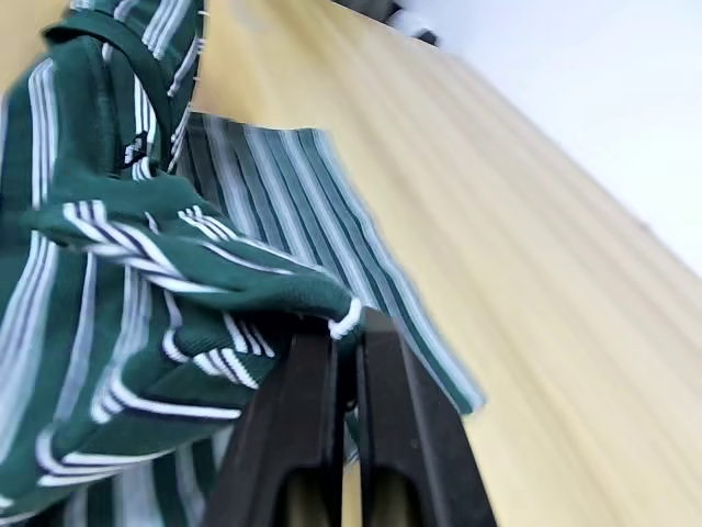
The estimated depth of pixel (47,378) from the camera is 12.0 cm.
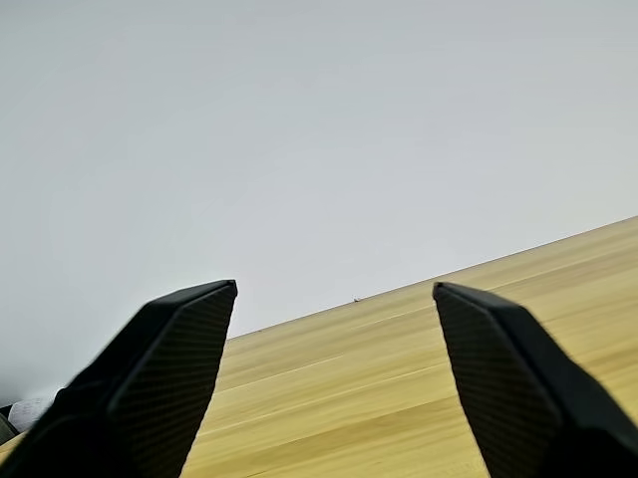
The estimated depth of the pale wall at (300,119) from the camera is 71.4 cm.
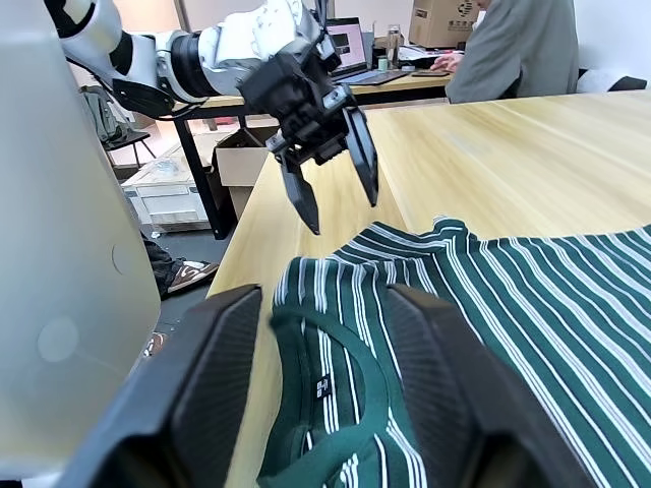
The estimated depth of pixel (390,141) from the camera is 64.3 cm.
